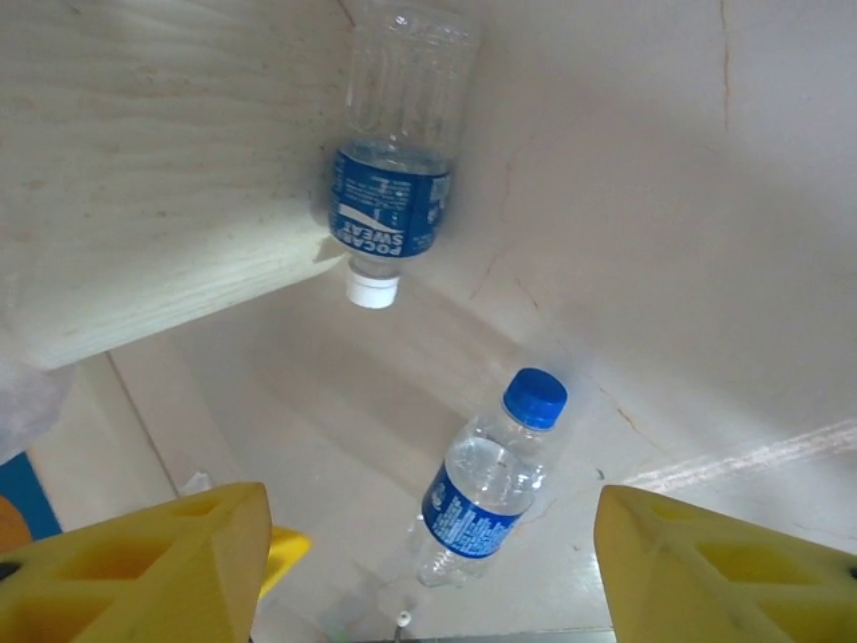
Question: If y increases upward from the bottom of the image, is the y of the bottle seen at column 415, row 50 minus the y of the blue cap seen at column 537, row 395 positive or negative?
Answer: positive

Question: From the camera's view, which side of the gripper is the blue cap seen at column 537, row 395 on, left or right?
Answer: right

